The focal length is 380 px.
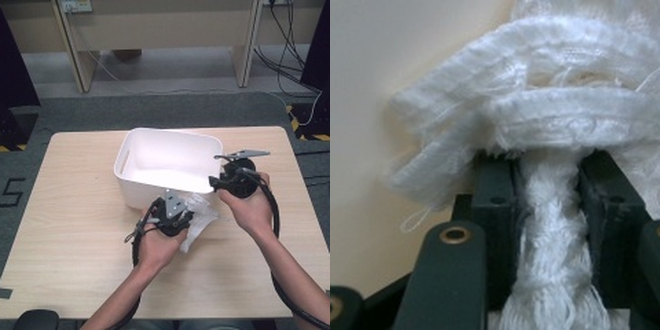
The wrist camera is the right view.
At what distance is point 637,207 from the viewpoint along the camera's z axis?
0.075 metres

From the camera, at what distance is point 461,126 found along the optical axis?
95 millimetres

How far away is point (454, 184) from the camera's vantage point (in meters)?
0.110

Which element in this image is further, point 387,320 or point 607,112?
point 607,112

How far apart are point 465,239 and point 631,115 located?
50mm

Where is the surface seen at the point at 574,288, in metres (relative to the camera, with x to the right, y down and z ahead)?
(0.016, 0.025, 0.078)

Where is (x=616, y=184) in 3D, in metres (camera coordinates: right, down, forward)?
(0.026, 0.004, 0.082)

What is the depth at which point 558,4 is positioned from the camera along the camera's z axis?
9.4 cm

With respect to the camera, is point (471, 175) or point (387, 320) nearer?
point (387, 320)

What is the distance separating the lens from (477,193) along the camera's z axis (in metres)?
0.082

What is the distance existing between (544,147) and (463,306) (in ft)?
0.151

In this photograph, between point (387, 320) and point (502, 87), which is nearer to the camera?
point (387, 320)

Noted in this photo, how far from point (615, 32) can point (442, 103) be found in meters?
0.046

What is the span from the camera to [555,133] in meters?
0.087

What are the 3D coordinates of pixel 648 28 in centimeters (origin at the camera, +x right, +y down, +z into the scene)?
(4.2, -3.7, 10.2)

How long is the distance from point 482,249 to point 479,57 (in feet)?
0.153

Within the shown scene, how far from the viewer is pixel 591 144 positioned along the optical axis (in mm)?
90

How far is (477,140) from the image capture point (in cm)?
9.6

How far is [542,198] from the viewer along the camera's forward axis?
0.089 metres

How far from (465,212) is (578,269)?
0.088 ft
